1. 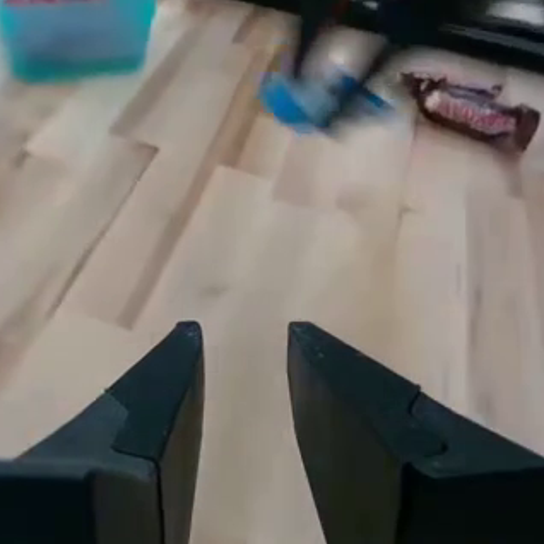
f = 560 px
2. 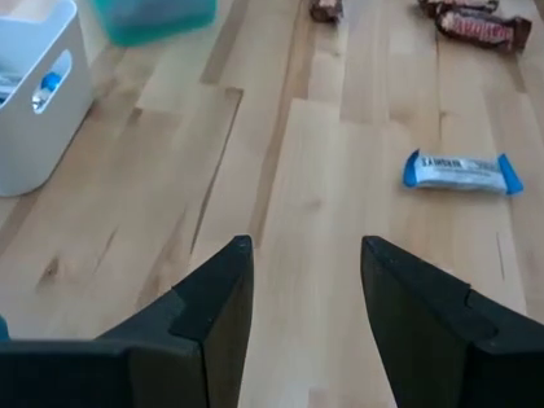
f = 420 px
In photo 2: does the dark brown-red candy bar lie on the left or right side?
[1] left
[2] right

[2]

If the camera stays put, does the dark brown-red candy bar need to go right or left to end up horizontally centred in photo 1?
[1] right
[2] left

[2]

